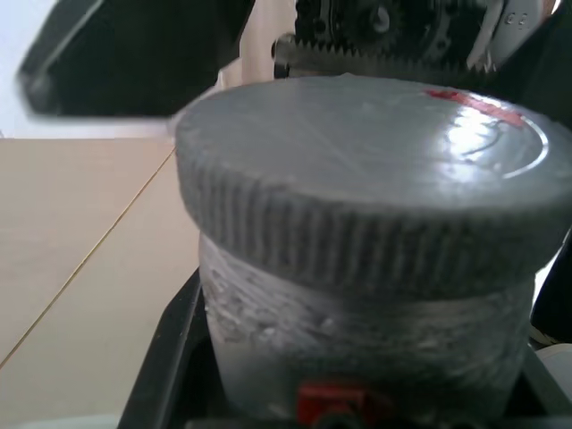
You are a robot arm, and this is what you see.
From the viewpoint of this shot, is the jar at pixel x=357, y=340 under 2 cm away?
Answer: no
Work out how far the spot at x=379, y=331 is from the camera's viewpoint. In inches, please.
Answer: ~2.2 in
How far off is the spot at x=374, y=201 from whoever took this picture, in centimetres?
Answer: ~4.5 cm
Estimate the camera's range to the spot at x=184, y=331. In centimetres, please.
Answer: ~6.6 cm
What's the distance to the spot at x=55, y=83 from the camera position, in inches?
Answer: ~3.0 in
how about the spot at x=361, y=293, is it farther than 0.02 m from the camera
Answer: yes
